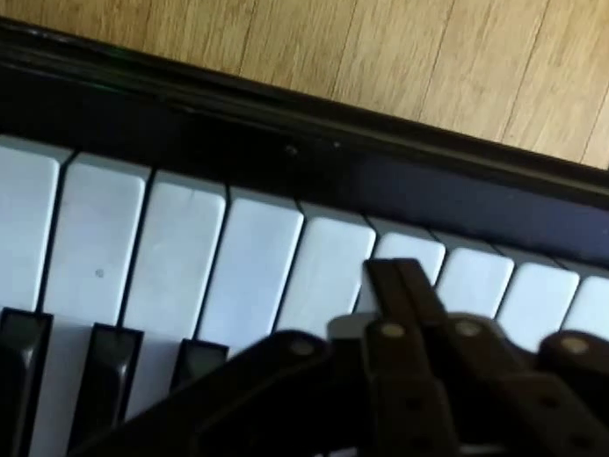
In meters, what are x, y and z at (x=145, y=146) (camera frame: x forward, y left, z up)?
(0.197, 0.049, 0.026)

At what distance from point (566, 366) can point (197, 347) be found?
0.372 ft

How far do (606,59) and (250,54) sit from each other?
0.50 m

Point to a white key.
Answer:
(410, 250)

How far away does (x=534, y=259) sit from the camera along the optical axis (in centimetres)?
21.3

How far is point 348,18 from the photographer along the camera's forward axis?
0.87 meters

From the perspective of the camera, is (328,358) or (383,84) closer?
(328,358)

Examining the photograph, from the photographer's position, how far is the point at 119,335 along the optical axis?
19.1 centimetres

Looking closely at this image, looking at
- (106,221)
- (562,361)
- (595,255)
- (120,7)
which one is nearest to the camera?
(562,361)

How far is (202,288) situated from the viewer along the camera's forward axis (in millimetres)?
193

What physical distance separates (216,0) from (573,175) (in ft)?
2.32

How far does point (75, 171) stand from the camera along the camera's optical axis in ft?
0.58

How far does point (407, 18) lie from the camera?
88.3cm

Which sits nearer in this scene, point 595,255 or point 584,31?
point 595,255

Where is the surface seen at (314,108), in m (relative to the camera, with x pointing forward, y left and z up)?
(0.235, -0.003, 0.044)

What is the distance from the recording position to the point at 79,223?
181 millimetres

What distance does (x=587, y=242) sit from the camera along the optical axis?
8.87 inches

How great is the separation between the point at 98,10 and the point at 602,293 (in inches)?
32.21
